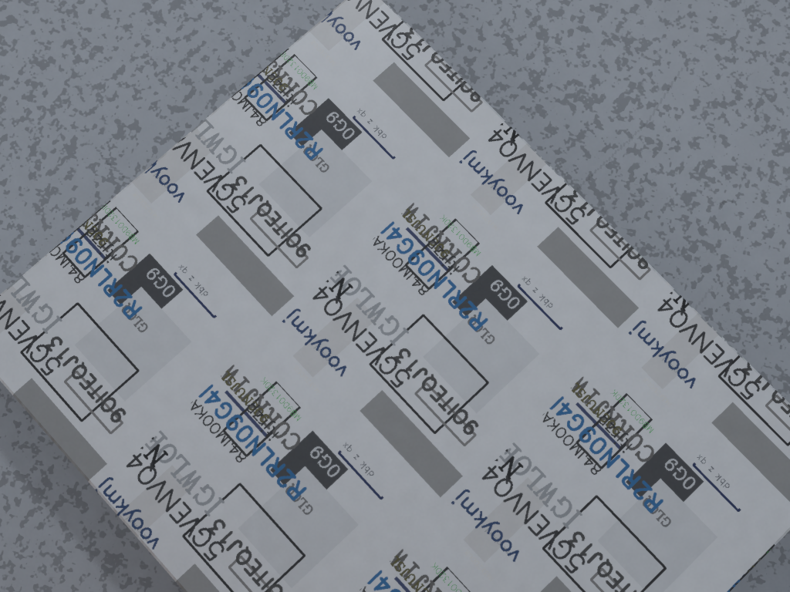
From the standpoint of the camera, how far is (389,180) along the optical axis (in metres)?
0.37

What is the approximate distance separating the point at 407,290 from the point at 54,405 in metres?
0.11

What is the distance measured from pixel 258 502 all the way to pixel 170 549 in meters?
0.03

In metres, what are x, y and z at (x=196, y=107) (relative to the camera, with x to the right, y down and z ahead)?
(-0.069, -0.065, 0.406)

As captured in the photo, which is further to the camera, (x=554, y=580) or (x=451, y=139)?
(x=451, y=139)

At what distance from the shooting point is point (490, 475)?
350 mm

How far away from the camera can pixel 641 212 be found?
1.308 ft

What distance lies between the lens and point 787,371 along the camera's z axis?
388 mm

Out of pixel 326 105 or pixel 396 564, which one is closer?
pixel 396 564

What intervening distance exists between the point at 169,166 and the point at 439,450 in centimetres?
12.3

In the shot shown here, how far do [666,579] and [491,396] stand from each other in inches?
2.91

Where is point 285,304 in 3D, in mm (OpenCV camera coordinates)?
(-34, 3, 361)

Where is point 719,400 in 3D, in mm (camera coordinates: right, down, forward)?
(98, 32, 356)

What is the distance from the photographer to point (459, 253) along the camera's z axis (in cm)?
36.5

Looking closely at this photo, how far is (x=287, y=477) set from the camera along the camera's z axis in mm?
350

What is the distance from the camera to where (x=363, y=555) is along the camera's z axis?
34.5cm

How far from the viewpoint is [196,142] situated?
0.37 m

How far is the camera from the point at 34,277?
0.36 m

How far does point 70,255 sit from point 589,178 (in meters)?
0.17

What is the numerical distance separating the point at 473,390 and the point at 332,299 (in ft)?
0.17
